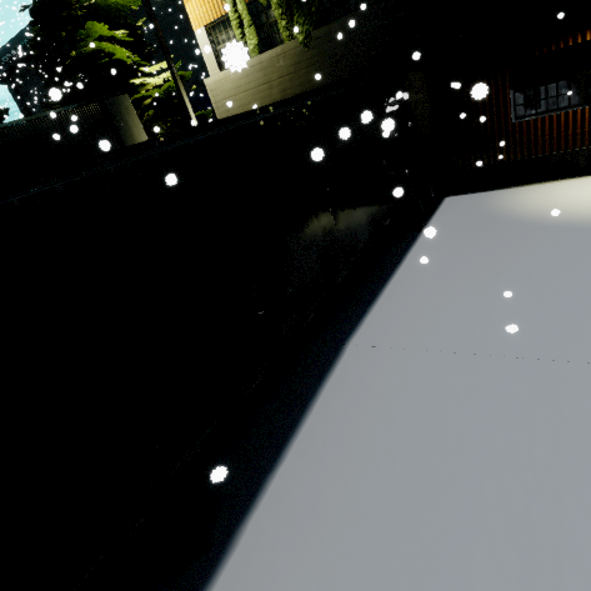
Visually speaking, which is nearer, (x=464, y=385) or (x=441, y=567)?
(x=441, y=567)

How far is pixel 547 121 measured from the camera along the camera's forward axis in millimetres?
10874

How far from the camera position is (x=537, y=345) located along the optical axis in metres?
5.54

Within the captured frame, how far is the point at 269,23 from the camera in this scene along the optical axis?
12.5 metres

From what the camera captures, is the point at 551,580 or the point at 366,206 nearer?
the point at 551,580

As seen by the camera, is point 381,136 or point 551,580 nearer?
point 551,580

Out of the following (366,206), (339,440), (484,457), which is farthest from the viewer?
(366,206)

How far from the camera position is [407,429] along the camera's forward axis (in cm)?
493

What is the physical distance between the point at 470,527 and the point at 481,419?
1.30 meters

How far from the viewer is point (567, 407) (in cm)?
460

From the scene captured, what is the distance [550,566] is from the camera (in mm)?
3423

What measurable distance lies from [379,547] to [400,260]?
21.3 feet

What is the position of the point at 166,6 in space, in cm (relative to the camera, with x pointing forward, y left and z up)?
(2951, 987, 2208)

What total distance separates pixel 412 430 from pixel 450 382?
2.99 ft

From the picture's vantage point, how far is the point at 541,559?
11.4ft

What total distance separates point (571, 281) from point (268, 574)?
6202mm

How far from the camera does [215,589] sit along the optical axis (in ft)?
13.0

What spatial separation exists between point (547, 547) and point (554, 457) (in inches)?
36.2

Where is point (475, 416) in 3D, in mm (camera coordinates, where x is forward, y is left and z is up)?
(4820, -2071, -1400)

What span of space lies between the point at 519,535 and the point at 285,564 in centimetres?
214

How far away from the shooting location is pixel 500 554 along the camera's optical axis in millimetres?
3581

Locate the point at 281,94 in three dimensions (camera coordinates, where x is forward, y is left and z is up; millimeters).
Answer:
(13309, 489, 6780)

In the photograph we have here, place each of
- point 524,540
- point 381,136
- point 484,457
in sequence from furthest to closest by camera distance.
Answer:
point 381,136 → point 484,457 → point 524,540
